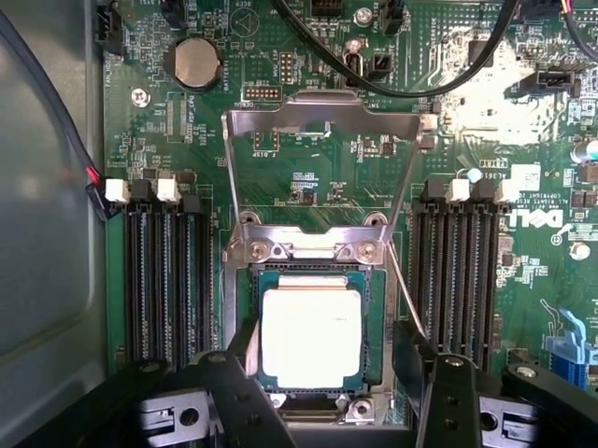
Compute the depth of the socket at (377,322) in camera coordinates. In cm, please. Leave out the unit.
16.4
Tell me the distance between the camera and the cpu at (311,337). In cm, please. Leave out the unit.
15.8
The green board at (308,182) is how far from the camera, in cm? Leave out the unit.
16.3
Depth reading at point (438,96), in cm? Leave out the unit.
16.1
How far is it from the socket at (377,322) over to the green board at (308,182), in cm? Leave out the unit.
7.0
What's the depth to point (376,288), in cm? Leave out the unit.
16.3
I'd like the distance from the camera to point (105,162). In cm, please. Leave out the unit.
16.1
